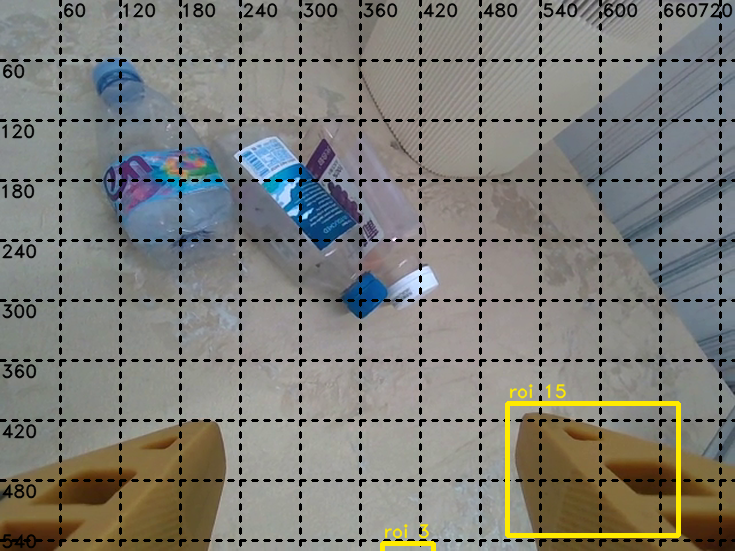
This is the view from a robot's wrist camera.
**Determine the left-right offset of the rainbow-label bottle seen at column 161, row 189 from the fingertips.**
left by 12.3 cm

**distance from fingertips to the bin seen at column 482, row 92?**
37.5 cm

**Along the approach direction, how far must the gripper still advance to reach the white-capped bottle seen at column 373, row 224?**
24.4 cm

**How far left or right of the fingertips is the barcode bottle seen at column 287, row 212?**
left by 5.3 cm

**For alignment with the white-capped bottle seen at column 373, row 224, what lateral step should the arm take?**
right by 0.5 cm

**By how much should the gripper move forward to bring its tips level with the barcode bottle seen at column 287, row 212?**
22.1 cm

